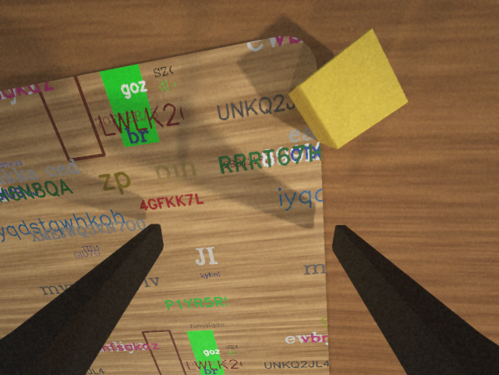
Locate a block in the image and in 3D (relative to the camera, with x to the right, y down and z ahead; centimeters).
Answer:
(349, 92), at (3.3, -3.1, 6.6)

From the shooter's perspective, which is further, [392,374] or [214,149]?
[392,374]

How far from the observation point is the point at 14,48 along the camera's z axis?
0.306ft

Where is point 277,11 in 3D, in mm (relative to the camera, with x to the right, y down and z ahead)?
(11, -73, 83)

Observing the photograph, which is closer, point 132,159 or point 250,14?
point 250,14

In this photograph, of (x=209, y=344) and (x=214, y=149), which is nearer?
(x=214, y=149)

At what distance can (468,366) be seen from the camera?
3.9cm

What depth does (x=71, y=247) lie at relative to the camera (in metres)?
0.124

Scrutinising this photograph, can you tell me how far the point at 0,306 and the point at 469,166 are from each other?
0.307m

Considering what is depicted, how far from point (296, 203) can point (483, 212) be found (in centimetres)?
9.8

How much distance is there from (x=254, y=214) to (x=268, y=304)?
0.064m

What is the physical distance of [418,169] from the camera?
3.94 inches

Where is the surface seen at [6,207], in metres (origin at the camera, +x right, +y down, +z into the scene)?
(-0.143, 0.012, 0.118)

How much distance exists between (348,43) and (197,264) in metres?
0.136

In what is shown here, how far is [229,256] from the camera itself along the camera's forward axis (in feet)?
0.393

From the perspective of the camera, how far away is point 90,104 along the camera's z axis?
0.317 feet

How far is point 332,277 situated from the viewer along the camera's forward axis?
0.405ft

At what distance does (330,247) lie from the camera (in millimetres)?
117
